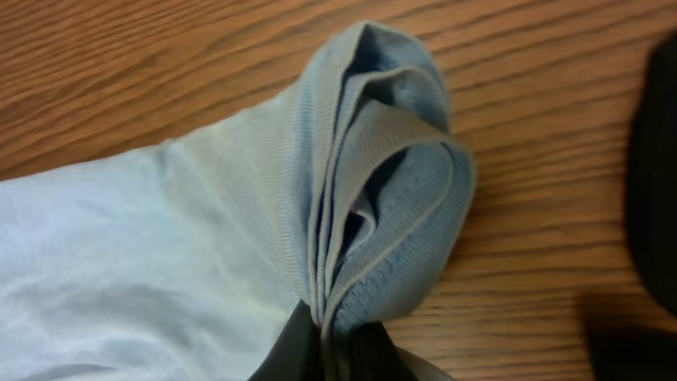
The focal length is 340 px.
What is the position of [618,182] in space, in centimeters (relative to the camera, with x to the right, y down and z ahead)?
(12.6, -0.3, 15.1)

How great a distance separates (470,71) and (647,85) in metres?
0.071

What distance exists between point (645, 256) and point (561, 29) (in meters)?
0.105

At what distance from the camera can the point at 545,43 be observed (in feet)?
0.491

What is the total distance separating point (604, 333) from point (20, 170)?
1.156 ft

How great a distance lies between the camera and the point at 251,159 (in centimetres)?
17.6

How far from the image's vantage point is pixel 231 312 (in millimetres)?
188

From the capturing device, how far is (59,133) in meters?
0.215

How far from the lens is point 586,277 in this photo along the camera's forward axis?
0.521 ft

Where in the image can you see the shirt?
(370, 213)

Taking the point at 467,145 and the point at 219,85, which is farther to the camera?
the point at 219,85

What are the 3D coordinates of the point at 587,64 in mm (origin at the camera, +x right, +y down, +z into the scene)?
(109, -54, 147)

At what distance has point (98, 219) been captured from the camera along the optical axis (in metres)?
0.201

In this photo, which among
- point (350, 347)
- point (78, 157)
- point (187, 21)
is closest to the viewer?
point (350, 347)

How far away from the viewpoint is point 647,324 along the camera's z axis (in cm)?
15.6

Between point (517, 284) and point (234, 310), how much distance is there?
0.483 ft

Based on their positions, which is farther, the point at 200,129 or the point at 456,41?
the point at 200,129

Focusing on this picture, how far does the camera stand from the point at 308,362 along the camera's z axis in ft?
0.208
